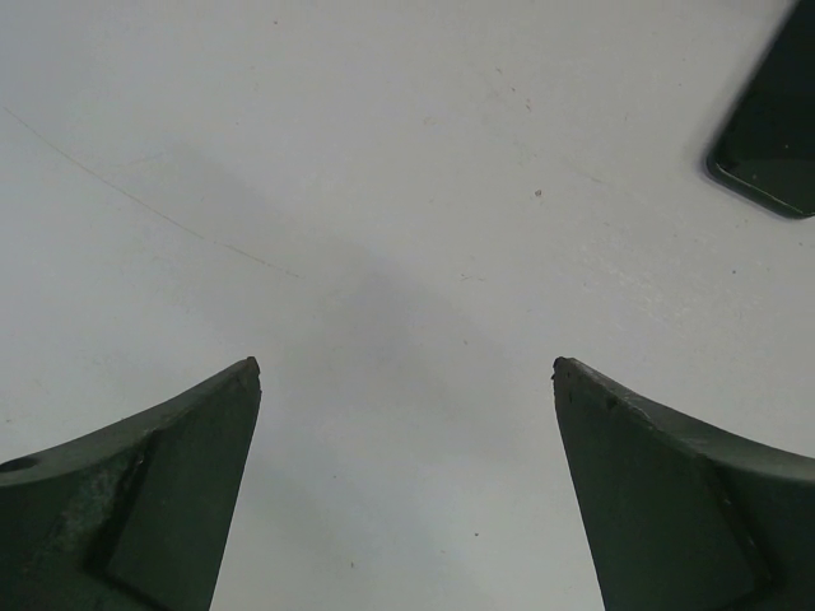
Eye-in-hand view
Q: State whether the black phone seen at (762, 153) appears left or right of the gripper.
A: Right
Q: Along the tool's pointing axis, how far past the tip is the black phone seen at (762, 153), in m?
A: 0.176 m
